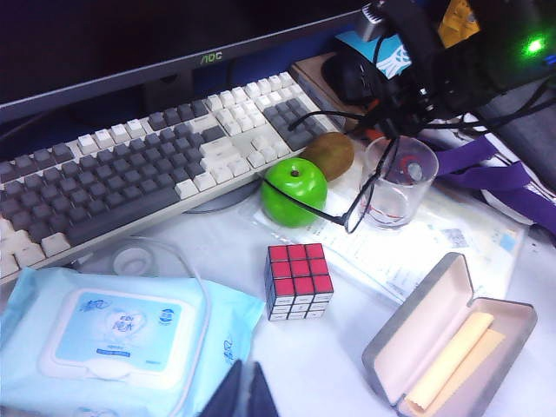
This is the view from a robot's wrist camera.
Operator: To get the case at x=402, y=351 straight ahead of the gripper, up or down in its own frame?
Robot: It's down.
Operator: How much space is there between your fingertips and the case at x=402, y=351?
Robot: 0.349 metres in a straight line.
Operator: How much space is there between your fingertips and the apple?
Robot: 0.361 metres in a straight line.
